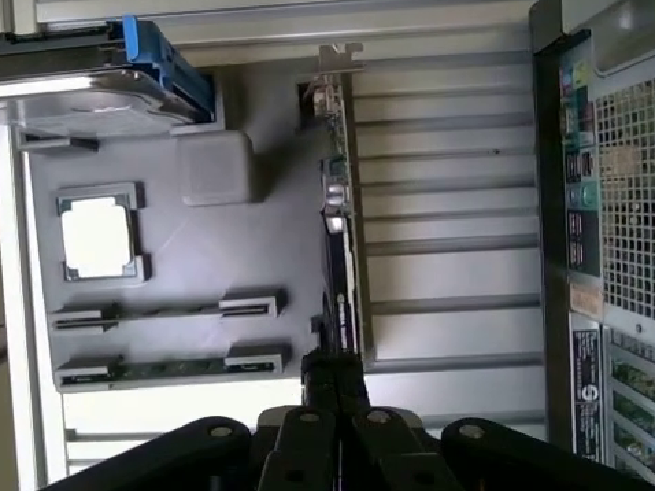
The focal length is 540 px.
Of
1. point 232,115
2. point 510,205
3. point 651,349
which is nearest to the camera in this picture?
point 651,349

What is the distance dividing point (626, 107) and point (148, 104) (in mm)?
232

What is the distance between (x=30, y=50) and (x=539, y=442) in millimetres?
210

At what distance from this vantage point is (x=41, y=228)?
13.64 inches

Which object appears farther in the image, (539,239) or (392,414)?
(539,239)

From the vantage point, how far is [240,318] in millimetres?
350

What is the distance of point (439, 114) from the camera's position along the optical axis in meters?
0.35

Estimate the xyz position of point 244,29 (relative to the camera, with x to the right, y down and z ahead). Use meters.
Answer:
(-0.054, -0.142, 0.345)

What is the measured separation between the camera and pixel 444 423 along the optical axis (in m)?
0.37

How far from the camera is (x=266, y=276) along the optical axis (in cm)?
35.0

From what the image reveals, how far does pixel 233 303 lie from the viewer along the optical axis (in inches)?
13.07

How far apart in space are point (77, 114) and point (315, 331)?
179mm

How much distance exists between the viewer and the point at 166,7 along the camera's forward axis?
344mm

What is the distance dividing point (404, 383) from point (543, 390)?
90mm

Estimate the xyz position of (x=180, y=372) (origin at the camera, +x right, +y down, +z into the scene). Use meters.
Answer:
(-0.094, 0.081, 0.342)

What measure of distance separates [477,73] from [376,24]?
0.07 m

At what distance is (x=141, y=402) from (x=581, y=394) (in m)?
0.29

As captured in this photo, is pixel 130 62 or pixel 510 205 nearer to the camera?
pixel 130 62

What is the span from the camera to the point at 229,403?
1.187 ft

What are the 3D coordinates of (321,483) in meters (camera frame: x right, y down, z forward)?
(-0.001, 0.037, 0.085)

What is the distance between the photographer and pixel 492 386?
1.198 ft

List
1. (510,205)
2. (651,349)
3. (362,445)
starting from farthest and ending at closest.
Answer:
(510,205)
(651,349)
(362,445)

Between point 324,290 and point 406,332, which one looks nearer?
point 324,290
